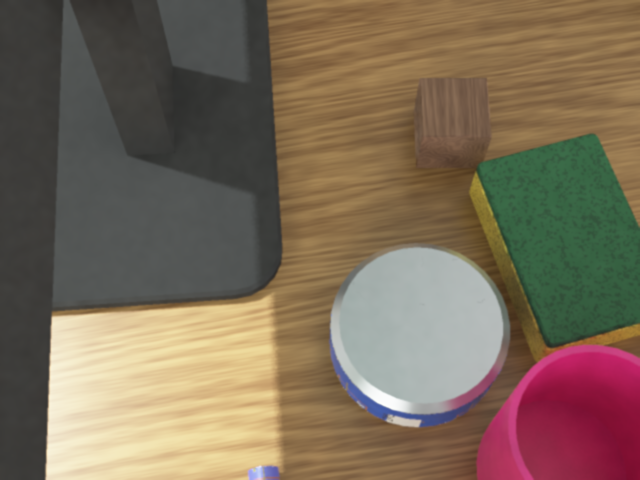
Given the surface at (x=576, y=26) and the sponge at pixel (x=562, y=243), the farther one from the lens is the surface at (x=576, y=26).
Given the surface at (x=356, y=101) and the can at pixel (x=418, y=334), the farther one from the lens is the surface at (x=356, y=101).
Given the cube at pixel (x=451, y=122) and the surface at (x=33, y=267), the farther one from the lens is the cube at pixel (x=451, y=122).
